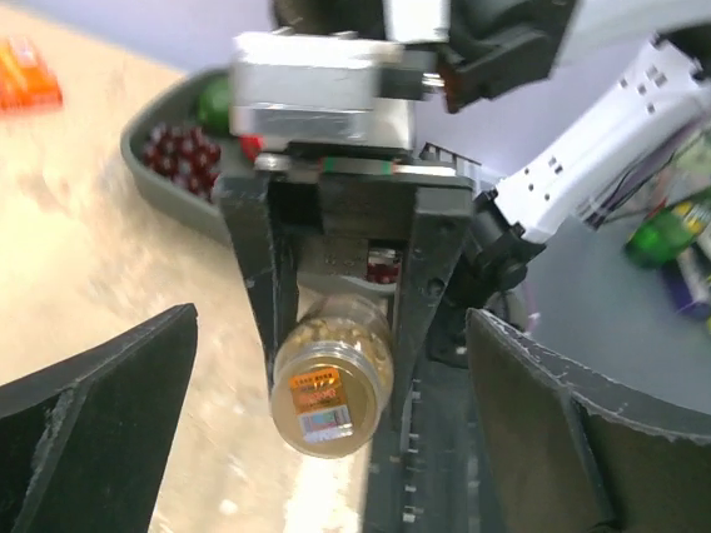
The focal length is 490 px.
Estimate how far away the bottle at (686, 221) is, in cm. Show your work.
Physical size: about 5.6 cm
Edges: (674, 204), (697, 236)
Apparent size = sqrt((697 - 674)^2 + (236 - 204)^2) = 39 px
Depth = focal length * physical size / apparent size = 490 * 5.6 / 39 = 70.4 cm
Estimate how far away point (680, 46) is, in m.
0.38
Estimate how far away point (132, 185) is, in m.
0.54
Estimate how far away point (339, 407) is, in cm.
17.4
